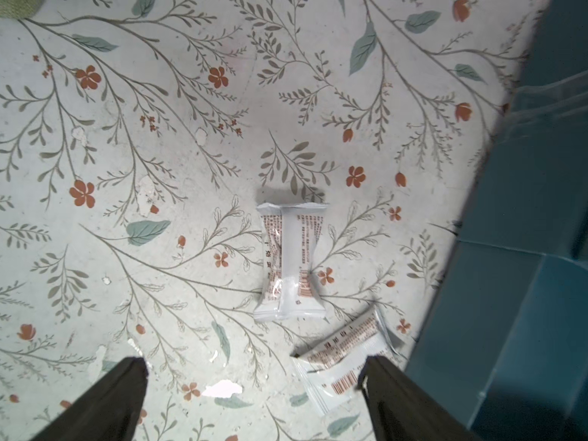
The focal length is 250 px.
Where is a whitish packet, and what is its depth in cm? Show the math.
Pixel: (292, 222)
Edge pixels: (289, 317), (291, 205)
Apparent size = sqrt((291 - 289)^2 + (317 - 205)^2) = 112 px
Real size ≈ 8.0 cm
Distance from the camera = focal length * real size / apparent size = 250 * 8.0 / 112 = 17.9 cm
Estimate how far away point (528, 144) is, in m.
0.181
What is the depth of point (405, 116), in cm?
20.9
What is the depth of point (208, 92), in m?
0.189
